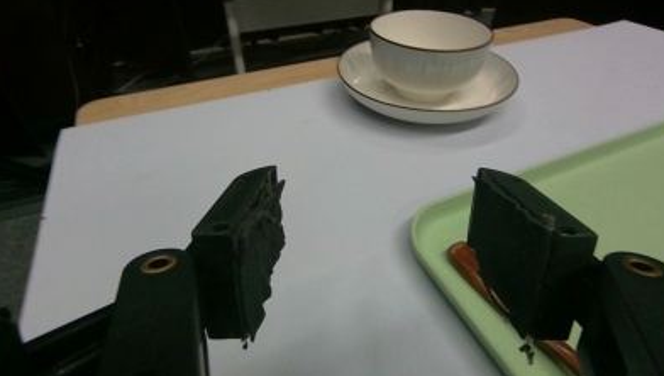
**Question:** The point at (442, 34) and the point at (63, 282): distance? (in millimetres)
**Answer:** Taking depth into account, the point at (442, 34) and the point at (63, 282) are 386 millimetres apart.

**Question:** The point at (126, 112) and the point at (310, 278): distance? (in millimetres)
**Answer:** Taking depth into account, the point at (126, 112) and the point at (310, 278) are 318 millimetres apart.

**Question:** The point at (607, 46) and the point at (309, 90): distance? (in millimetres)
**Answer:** Taking depth into account, the point at (607, 46) and the point at (309, 90) are 433 millimetres apart.

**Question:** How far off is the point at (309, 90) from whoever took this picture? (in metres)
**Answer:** The range from the camera to the point at (309, 90) is 0.40 metres.

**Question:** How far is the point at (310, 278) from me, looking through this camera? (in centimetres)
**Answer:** Seen from the camera, the point at (310, 278) lies at a depth of 22 centimetres.

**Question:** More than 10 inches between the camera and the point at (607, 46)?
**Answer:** yes

